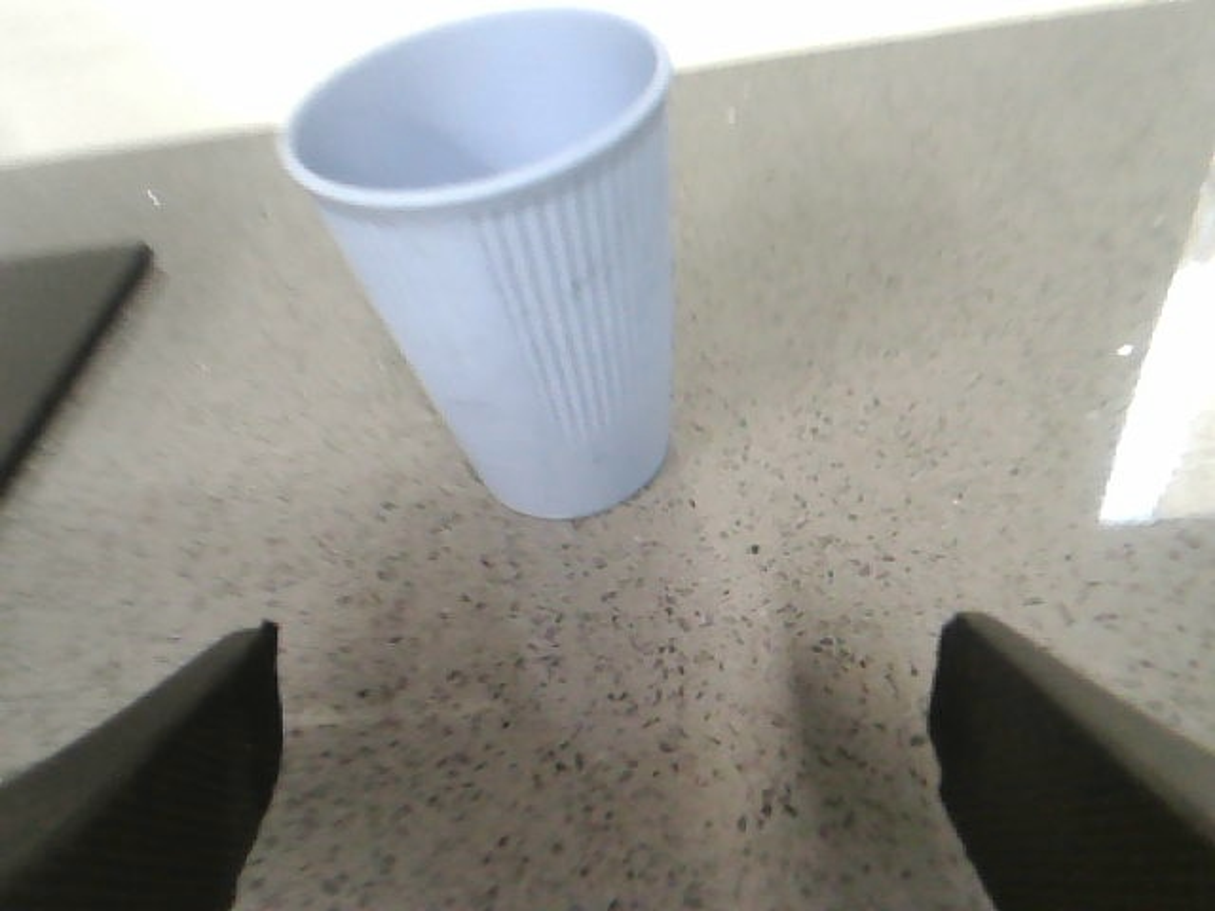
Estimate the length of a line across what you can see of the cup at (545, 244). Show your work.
Physical span: about 7.0 cm
Endpoints: (395, 338), (667, 169)
Span in the image = sqrt((667 - 395)^2 + (338 - 169)^2) = 320 px
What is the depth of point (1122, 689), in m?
0.19
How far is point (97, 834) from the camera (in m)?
0.07
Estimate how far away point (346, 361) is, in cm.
31.9
